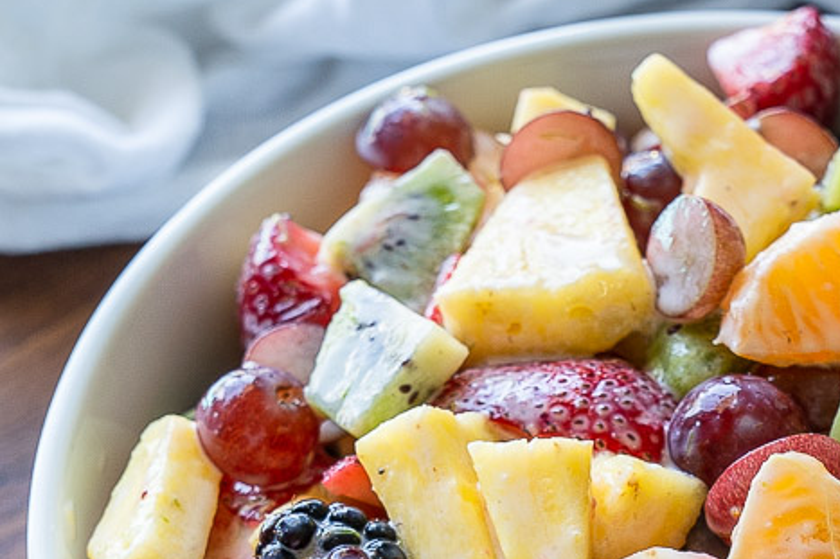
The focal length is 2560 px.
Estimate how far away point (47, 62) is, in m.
0.489
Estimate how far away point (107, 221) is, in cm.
48.4
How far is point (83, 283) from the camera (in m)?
0.484
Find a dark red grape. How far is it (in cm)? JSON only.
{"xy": [729, 423], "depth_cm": 36.1}
